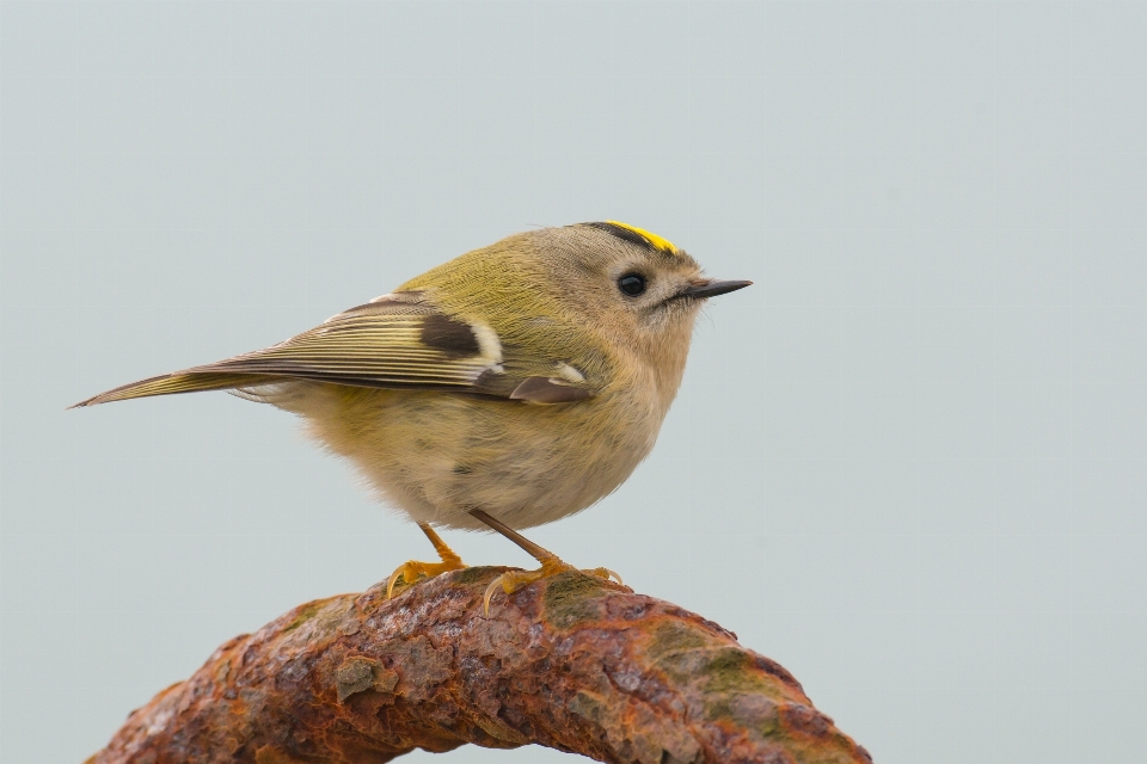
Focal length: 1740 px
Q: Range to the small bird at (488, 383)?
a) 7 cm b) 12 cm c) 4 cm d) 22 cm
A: d
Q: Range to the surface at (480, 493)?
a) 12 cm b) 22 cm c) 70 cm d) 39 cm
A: b
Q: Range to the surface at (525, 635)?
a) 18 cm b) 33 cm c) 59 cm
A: a
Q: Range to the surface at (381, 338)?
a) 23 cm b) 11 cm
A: a
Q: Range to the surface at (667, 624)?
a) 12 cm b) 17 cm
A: b
